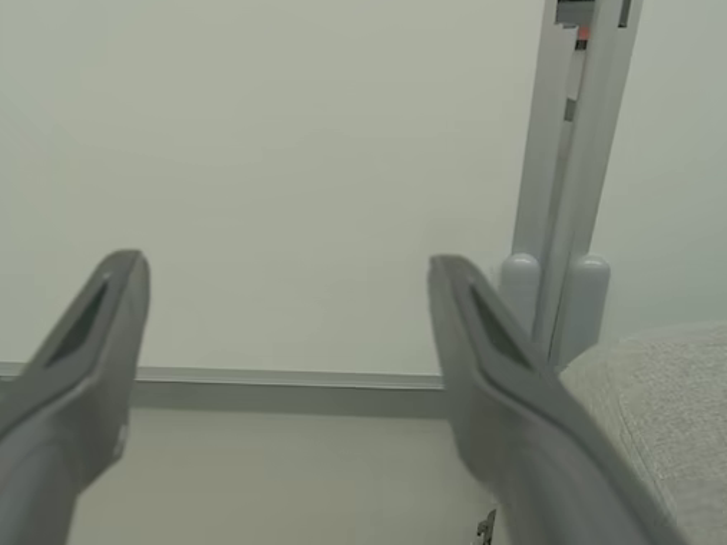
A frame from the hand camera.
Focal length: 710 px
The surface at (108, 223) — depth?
674 mm.

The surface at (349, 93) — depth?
619 mm.

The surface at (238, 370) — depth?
772 mm.

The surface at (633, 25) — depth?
600 mm.

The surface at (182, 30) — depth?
582 mm.

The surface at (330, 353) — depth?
763 mm.

